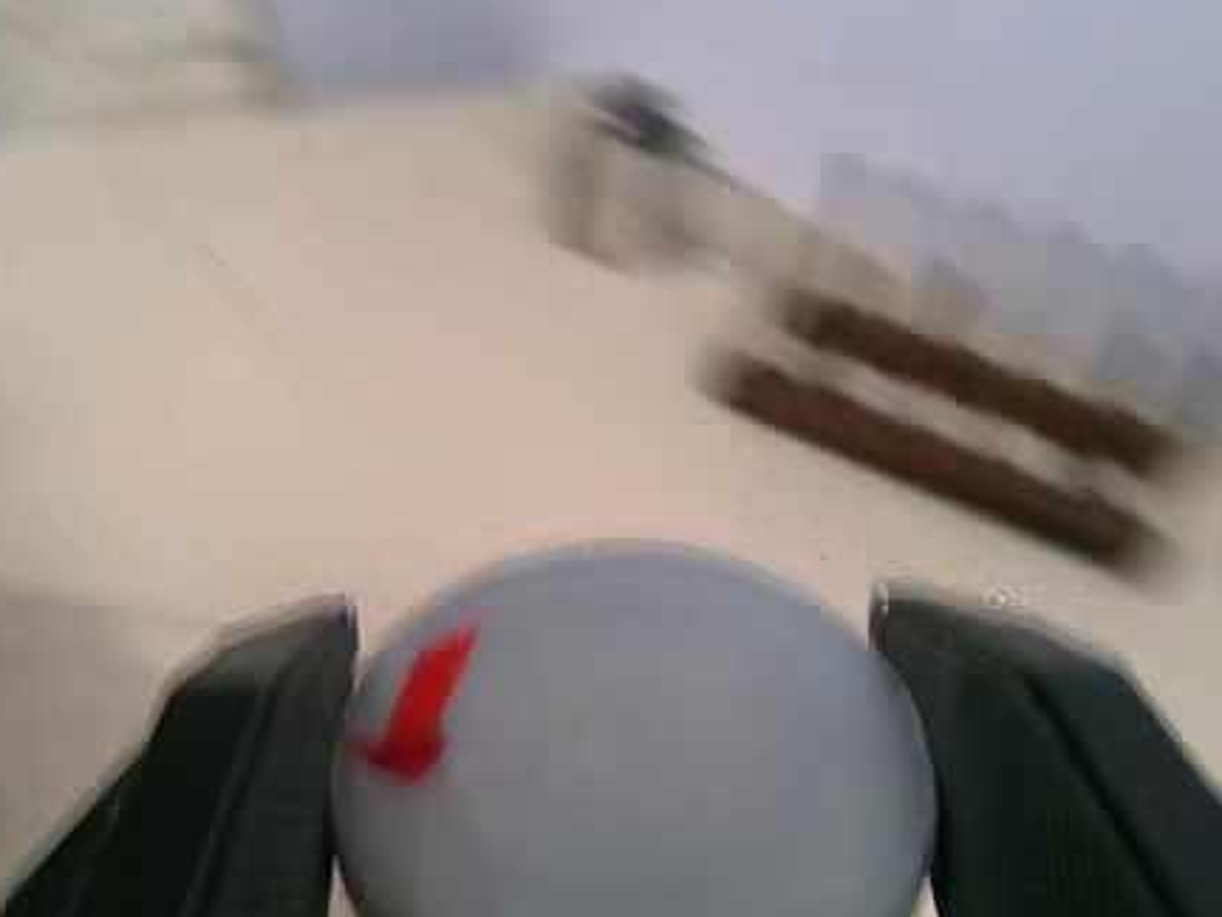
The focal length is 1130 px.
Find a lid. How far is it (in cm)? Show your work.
Pixel: (632, 830)
Endpoints: (332, 813), (934, 813)
Span in pixels = 934 − 332 = 602 px
Real span ≈ 4.6 cm
Depth = focal length × real span / span in pixels = 1130 × 4.6 / 602 = 8.6 cm
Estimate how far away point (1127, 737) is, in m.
0.07
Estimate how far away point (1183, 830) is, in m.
0.06
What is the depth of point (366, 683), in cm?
9.7
